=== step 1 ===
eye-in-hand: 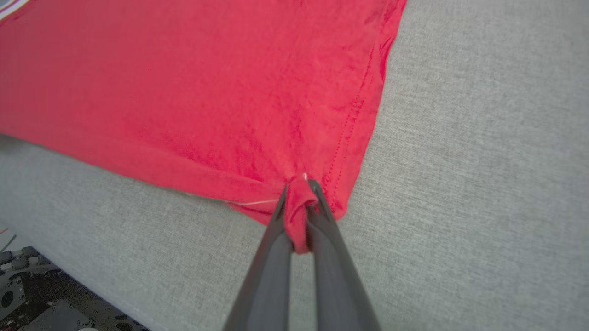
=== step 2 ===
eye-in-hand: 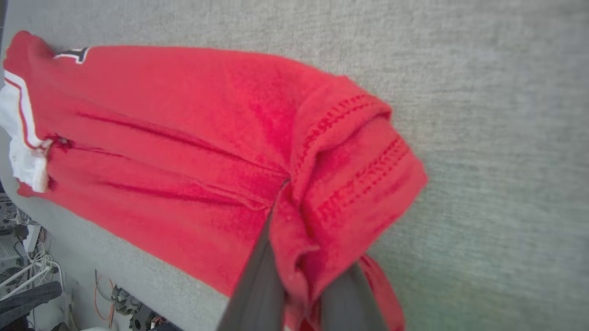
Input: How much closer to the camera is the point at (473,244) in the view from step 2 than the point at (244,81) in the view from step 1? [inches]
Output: 3.2 in
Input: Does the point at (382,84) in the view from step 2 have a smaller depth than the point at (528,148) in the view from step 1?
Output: Yes
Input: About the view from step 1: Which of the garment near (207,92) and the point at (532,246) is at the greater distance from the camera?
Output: The garment near (207,92)
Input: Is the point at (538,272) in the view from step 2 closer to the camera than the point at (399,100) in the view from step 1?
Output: Yes
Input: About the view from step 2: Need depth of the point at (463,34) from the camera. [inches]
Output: Approximately 3.0 in
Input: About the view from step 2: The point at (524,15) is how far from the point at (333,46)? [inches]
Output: Approximately 2.5 in
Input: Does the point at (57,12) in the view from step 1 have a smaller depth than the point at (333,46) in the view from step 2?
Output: No
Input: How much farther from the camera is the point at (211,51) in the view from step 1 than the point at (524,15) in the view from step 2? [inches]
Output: 4.1 in
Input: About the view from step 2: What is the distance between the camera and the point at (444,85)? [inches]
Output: Approximately 3.1 in
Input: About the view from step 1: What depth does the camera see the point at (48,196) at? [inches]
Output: Approximately 6.6 in
